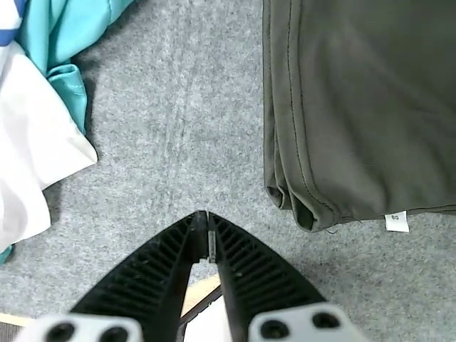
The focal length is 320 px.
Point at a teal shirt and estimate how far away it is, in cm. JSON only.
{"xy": [58, 28], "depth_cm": 18.0}
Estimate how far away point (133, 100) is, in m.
0.212
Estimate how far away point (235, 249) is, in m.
0.106
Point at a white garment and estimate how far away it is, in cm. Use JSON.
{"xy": [45, 149], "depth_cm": 20.6}
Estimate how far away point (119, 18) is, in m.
0.197
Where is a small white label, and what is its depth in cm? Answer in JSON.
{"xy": [396, 221], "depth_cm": 23.0}
